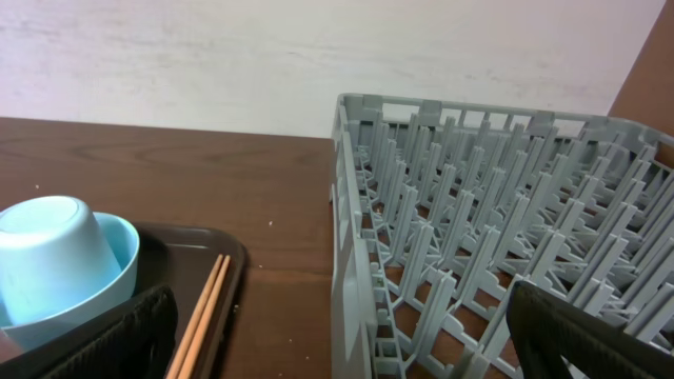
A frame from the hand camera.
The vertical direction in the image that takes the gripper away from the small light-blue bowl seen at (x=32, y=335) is up.
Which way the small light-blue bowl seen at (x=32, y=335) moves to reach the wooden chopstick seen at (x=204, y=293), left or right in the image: right.
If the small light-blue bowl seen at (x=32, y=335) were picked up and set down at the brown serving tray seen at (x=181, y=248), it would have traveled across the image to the right.
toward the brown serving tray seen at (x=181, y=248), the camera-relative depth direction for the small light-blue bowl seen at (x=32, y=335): farther
